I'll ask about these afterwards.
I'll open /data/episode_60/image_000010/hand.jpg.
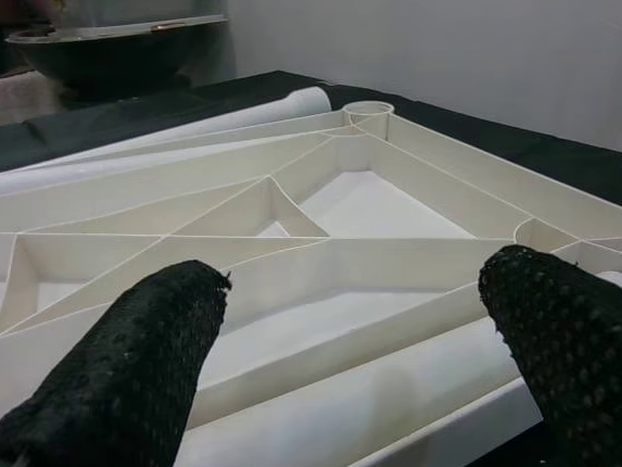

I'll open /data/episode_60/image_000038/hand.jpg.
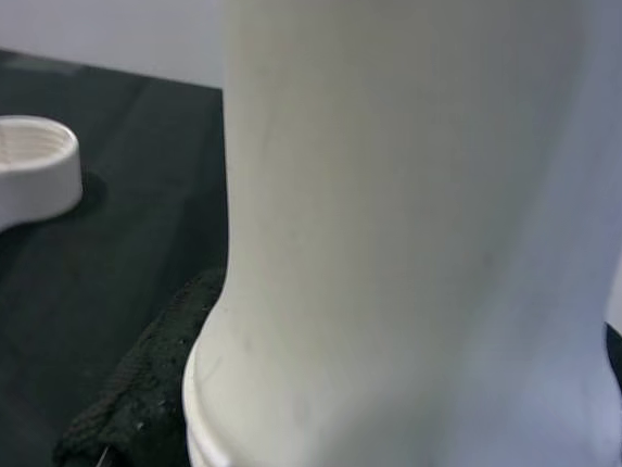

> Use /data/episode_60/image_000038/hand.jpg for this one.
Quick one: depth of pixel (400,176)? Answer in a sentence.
Pixel (400,176) lies at roughly 5.3 cm from the camera.
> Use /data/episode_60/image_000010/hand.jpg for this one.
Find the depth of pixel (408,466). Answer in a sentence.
The range from the camera to pixel (408,466) is 12.6 cm.
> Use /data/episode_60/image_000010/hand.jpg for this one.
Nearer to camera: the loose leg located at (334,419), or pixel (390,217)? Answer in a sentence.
Out of the loose leg located at (334,419) and pixel (390,217), closest to the camera is the loose leg located at (334,419).
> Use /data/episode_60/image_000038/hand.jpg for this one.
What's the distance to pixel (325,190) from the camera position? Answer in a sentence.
Pixel (325,190) is at a depth of 5.6 cm.
